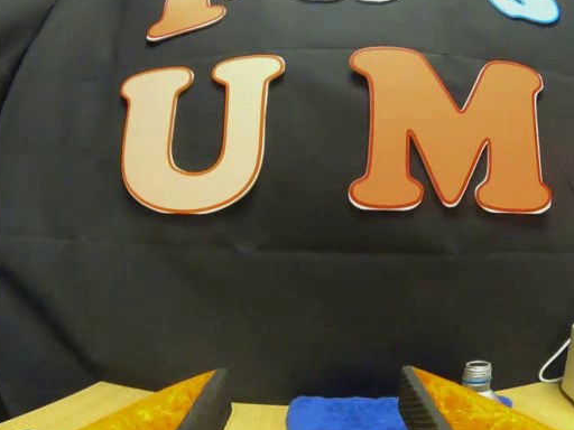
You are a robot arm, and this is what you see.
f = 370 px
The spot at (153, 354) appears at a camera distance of 59 cm.
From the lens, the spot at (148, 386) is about 59 cm away.
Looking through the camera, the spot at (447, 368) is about 54 cm away.
